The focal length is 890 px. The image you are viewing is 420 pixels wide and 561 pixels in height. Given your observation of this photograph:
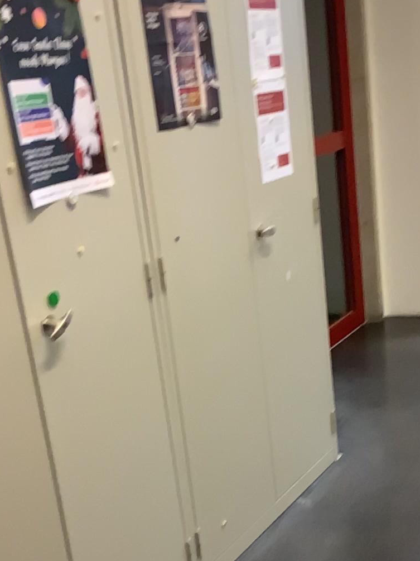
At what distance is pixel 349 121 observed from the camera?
15.8 feet

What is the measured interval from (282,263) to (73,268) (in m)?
1.06

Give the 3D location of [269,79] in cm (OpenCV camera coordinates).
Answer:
(19, -62, 282)

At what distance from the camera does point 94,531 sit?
81.8 inches

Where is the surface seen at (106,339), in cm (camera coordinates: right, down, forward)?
(-25, 14, 213)

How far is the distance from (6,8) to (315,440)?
1.92 meters

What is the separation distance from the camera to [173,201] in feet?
7.84

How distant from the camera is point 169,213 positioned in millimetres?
2372

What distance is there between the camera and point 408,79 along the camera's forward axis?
190 inches

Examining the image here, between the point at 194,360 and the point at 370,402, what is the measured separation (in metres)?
1.59

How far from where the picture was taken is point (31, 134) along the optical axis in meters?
1.90

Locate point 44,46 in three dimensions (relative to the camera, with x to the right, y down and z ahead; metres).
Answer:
(-0.35, -0.49, 1.93)

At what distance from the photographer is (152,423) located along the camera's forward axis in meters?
2.31

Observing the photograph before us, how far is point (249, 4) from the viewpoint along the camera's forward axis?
8.84 ft

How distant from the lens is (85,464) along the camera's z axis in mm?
2052
